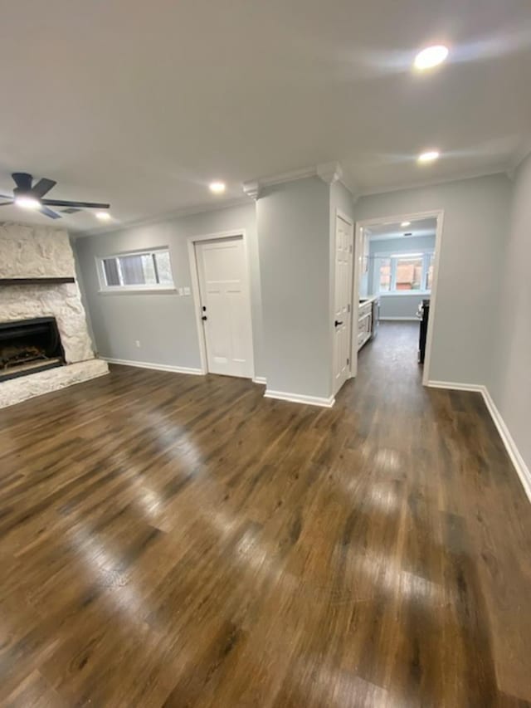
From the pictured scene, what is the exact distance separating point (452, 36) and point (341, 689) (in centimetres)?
278

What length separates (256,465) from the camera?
95.7 inches

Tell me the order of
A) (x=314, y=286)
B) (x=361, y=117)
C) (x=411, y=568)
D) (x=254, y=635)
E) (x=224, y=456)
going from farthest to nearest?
(x=314, y=286) → (x=224, y=456) → (x=361, y=117) → (x=411, y=568) → (x=254, y=635)

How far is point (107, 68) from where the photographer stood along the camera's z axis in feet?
4.81

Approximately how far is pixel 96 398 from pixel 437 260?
15.8ft

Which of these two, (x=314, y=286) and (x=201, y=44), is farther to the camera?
(x=314, y=286)

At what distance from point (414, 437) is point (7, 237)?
5.84 metres

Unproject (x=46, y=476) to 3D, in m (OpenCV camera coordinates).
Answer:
(-1.83, 1.02, 2.45)

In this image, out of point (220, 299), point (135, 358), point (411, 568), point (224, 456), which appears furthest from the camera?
point (135, 358)

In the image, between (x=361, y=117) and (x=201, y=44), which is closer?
(x=201, y=44)

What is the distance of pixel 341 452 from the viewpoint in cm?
254

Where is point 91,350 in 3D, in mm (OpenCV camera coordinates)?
(-3141, -60, 5309)

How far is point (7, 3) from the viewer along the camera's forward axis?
1.10 metres

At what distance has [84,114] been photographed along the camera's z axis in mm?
1847

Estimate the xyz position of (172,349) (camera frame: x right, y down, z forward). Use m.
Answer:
(-1.59, -0.07, 5.06)

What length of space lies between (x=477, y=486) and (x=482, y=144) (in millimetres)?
2789

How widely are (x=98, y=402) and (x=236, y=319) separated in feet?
7.25

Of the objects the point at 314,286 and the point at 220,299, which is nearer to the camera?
the point at 314,286

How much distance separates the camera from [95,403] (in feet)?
12.9

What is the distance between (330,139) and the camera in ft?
7.55

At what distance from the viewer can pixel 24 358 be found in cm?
473

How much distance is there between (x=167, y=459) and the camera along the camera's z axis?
8.48 ft

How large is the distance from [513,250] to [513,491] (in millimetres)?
2238
